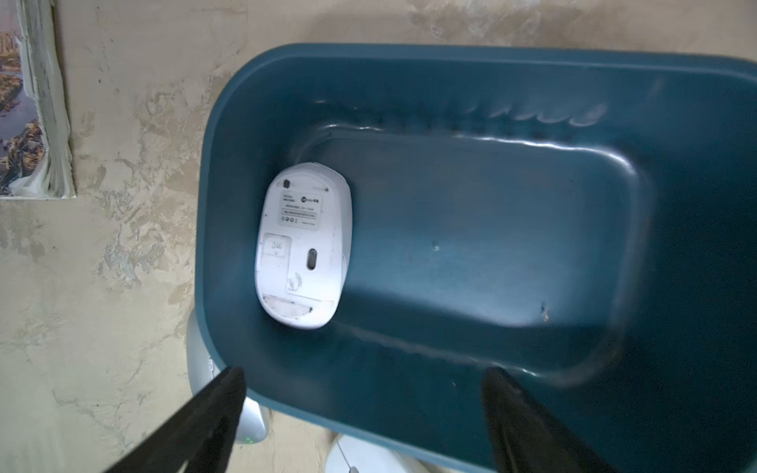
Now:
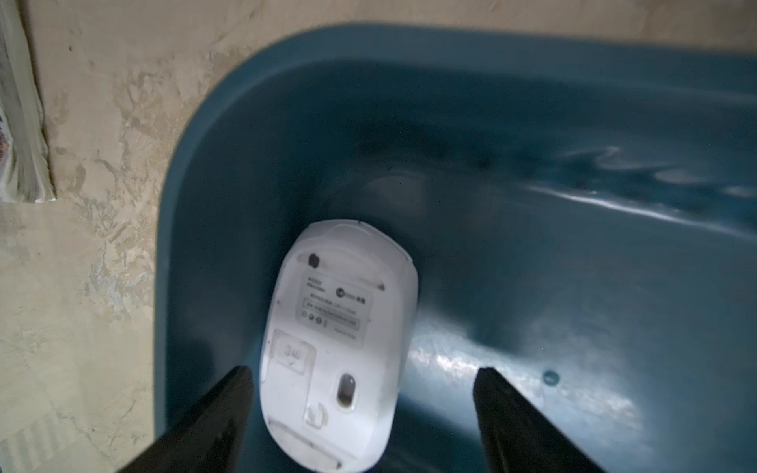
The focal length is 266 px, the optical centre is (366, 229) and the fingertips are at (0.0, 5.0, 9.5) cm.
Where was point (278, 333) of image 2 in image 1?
[267, 235]
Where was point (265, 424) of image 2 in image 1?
[261, 302]
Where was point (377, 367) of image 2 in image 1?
[328, 238]
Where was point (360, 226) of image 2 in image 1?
[313, 163]
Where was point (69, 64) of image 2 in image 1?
[97, 92]
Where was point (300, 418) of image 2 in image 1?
[284, 288]
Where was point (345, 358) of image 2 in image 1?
[309, 238]
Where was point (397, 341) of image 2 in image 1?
[339, 220]
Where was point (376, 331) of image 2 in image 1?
[326, 216]
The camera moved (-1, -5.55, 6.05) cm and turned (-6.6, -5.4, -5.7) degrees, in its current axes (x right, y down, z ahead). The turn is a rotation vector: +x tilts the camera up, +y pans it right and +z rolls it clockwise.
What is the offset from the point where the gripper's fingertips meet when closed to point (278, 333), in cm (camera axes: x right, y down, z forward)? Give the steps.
In image 1: (267, 235)
Lens distortion: small
With the camera's turn undone = (267, 235) rotated by (6.6, 5.4, 5.7) degrees = (296, 196)
Parallax in y = 196 - 333 = -137 px
Pixels from centre = 196 - 229 = -33 px
Depth = (focal length × move down - pixels from centre × move ahead) / parallax = (266 × (-5.55) - (-33) × 6.05) / (-137) = (-1476.3 - (-199.65)) / (-137) = -1276.65 / (-137) = 9.3 cm
Right of the camera ≈ -3.1 cm
Down from the camera ≈ 3.4 cm
From the fingertips = (right, down, depth) - fingertips = (-3.1, 3.4, 9.3) - (0.0, 5.0, 9.5) = (-3.1, -1.6, -0.2) cm
If I closed now, would that point be between the fingertips? maybe
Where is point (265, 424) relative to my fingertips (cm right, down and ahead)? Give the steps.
In image 1: (261, 302)
Lens distortion: small
With the camera's turn undone = (261, 302) rotated by (6.6, 5.4, 5.7) degrees = (286, 259)
Parallax in y = 259 - 424 = -165 px
Pixels from centre = 259 - 229 = 30 px
Depth = (focal length × move down - pixels from centre × move ahead) / parallax = (266 × (-5.55) - 30 × 6.05) / (-165) = (-1476.3 - 181.5) / (-165) = -1657.8 / (-165) = 10.0 cm
Right of the camera ≈ -3.8 cm
Down from the camera ≈ 6.8 cm
From the fingertips = (right, down, depth) - fingertips = (-3.8, 6.8, 10.0) - (0.0, 5.0, 9.5) = (-3.8, 1.8, 0.5) cm
If I closed now, would that point be between the fingertips? no
